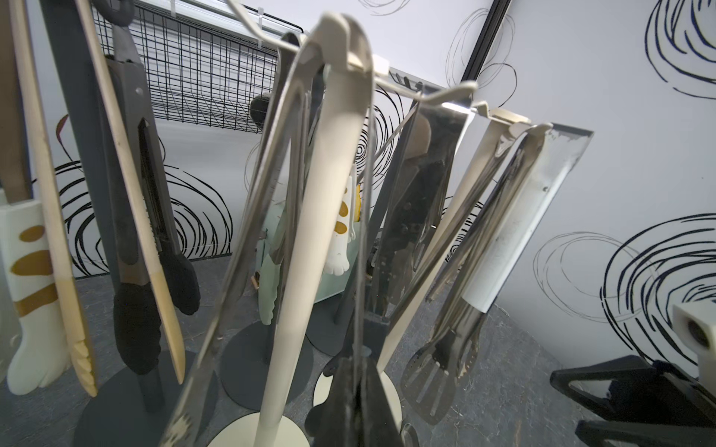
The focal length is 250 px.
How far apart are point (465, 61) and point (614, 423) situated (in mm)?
783

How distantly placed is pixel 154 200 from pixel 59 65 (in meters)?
0.09

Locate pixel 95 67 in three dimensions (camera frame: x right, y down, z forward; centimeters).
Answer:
(-12.8, -7.4, 12.3)

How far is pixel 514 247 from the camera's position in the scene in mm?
181

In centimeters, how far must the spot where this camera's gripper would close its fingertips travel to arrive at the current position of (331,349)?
38.6

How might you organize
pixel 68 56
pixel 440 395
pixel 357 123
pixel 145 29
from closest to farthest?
pixel 357 123 < pixel 68 56 < pixel 440 395 < pixel 145 29

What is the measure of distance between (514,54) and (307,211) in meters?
0.80

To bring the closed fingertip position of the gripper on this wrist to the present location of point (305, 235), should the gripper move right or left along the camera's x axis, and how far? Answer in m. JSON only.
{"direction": "left", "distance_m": 0.025}

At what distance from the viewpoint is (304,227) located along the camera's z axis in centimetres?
12.4

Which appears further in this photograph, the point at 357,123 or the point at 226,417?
the point at 226,417

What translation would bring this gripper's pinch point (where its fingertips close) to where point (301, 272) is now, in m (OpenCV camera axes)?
(-0.029, -0.027, 0.038)

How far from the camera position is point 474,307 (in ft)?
0.63

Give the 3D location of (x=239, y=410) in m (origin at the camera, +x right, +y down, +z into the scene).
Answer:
(-0.157, 0.235, 0.340)

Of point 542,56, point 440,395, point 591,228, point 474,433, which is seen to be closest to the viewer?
point 440,395

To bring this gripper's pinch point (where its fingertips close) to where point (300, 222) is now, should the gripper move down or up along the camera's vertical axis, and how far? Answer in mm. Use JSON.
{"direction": "up", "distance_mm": 52}

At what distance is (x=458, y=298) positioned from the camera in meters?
0.20

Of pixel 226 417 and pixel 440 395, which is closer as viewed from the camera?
pixel 440 395

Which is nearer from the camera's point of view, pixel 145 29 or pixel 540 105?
pixel 145 29

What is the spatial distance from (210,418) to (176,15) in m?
0.49

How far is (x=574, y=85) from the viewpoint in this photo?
0.57 meters

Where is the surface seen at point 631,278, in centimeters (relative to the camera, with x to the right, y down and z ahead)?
(57.6, 10.2, 52.0)

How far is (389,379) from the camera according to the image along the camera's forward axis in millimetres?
428

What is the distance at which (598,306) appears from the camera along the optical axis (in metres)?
0.57

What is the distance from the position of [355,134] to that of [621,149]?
69.7 cm

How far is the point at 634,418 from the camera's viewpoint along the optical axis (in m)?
0.23

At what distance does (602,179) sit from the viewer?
1.777 ft

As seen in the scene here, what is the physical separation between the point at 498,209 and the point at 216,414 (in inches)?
15.97
